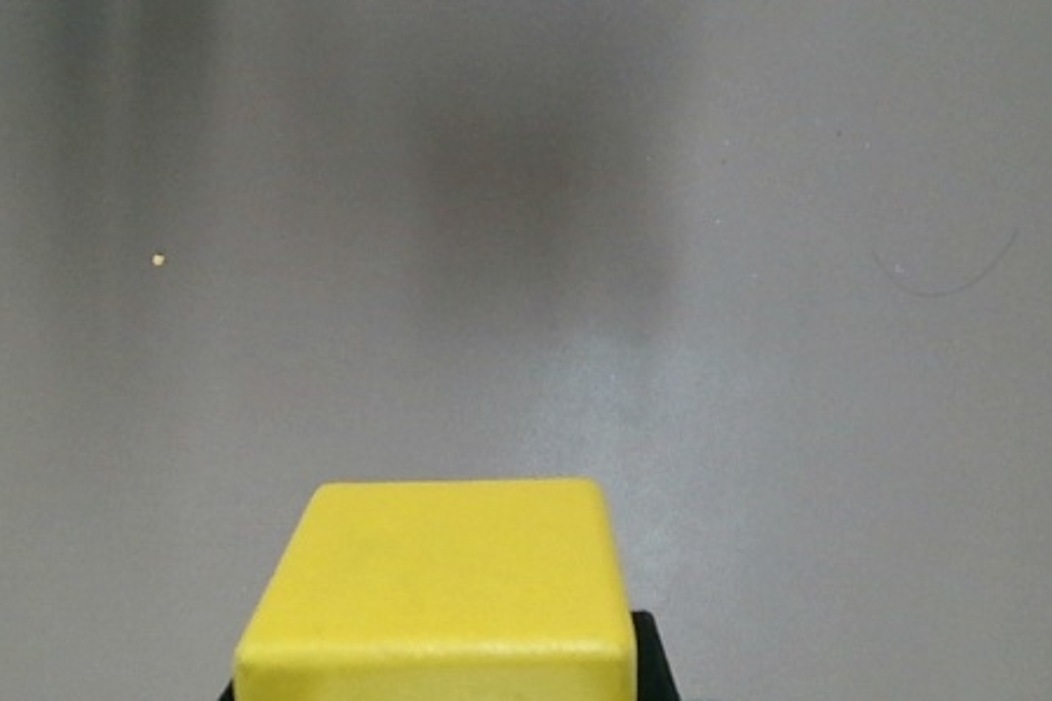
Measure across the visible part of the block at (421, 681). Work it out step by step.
True span ≈ 4.9 cm
Edges: (235, 681), (633, 681)
Apparent span = 633 − 235 = 398 px
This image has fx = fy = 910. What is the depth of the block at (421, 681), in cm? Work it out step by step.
Depth = focal length × true span / apparent span = 910 × 4.9 / 398 = 11.2 cm
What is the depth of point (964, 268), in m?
0.352
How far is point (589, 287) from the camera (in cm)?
36.1
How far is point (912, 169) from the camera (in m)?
0.350
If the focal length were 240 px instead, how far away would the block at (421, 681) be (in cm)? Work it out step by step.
Depth = focal length × true span / apparent span = 240 × 4.9 / 398 = 3.0 cm
